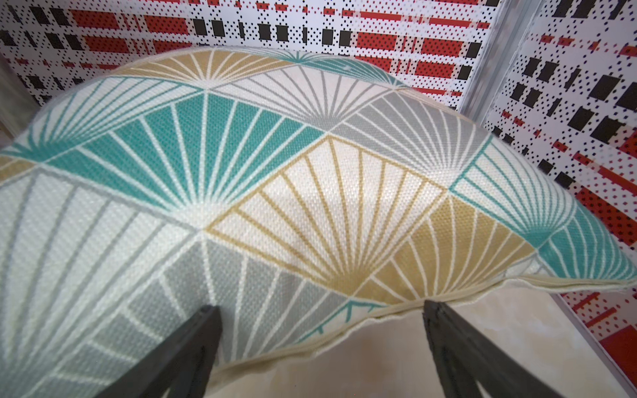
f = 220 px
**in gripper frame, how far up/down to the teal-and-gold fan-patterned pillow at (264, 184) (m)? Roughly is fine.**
0.05 meters up

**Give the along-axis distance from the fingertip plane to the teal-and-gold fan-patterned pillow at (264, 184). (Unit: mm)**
31 millimeters

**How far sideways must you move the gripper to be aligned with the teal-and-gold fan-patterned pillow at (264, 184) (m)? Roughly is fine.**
0.03 meters left

